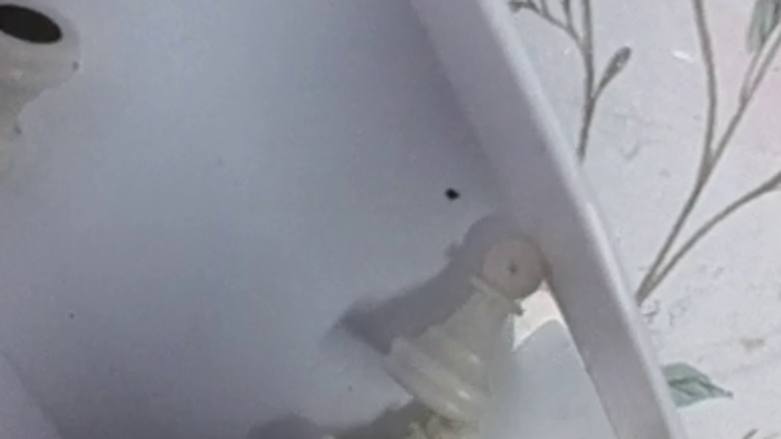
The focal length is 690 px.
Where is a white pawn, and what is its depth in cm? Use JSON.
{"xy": [444, 363], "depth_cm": 9.2}
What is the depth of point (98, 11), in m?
0.085
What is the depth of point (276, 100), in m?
0.088
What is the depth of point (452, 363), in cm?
9.2
